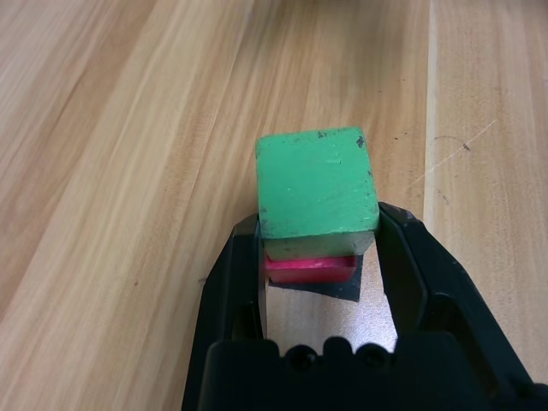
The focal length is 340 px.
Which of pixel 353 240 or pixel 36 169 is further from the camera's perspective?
pixel 36 169

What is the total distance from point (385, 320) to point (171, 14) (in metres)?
0.269

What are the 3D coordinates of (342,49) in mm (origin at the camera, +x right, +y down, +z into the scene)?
(51, -117, 249)

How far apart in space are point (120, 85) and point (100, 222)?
0.344 ft

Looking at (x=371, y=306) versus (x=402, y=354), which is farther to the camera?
(x=371, y=306)

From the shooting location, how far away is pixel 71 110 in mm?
235

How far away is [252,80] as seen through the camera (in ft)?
0.789

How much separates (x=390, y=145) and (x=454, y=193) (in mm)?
49

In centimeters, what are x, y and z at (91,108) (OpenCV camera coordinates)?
(-12.8, -6.9, 23.5)

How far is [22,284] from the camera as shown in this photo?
189mm

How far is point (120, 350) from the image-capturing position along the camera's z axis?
17.5 cm

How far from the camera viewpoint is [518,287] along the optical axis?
0.598 feet

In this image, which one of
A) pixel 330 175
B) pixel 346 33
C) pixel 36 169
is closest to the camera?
pixel 330 175

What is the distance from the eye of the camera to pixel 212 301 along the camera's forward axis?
0.283 feet

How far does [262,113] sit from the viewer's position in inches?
9.04

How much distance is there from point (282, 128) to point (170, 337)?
143mm

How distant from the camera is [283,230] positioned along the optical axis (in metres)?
0.113

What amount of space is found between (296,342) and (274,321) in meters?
0.016

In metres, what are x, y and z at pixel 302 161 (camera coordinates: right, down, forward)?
(0.010, -0.017, 0.122)

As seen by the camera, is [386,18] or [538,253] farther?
[386,18]

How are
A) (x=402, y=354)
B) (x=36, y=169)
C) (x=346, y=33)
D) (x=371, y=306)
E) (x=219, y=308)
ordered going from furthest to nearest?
(x=346, y=33), (x=36, y=169), (x=371, y=306), (x=219, y=308), (x=402, y=354)

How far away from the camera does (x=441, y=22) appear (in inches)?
10.03

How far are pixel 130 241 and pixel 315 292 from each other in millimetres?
110
